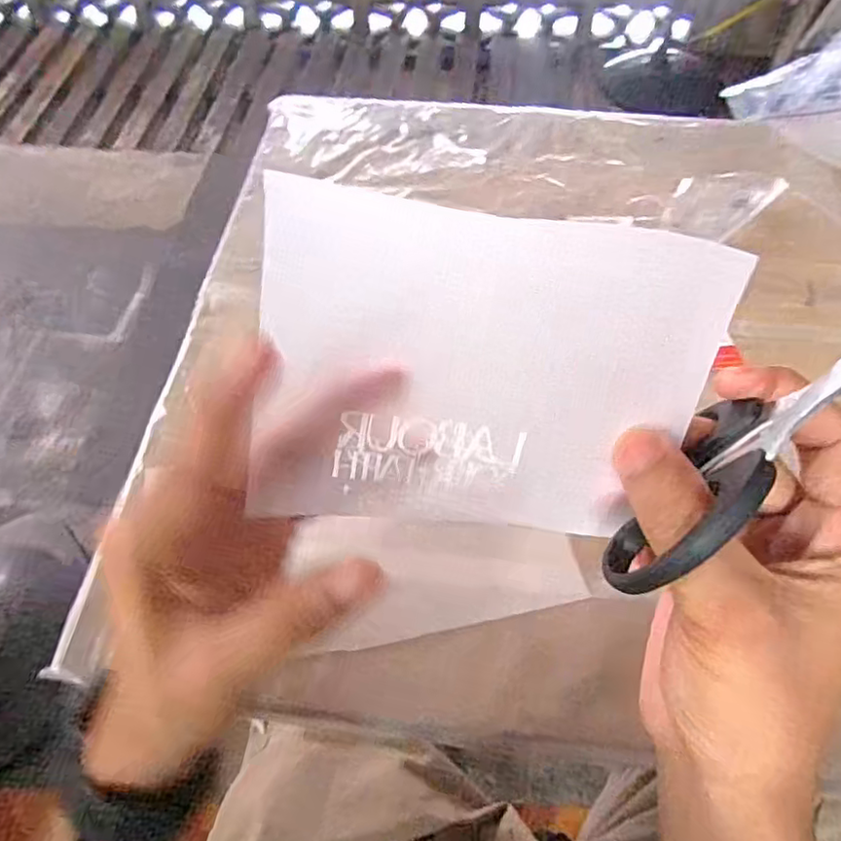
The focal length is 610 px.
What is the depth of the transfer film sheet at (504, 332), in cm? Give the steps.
Edge pixels: (260, 278), (752, 275)
Actual size ≈ 15.5 cm
Apparent size = √((752 - 260)² + (278 - 275)²) = 492 px
Depth = focal length · actual size / apparent size = 610 · 15.5 / 492 = 19.2 cm
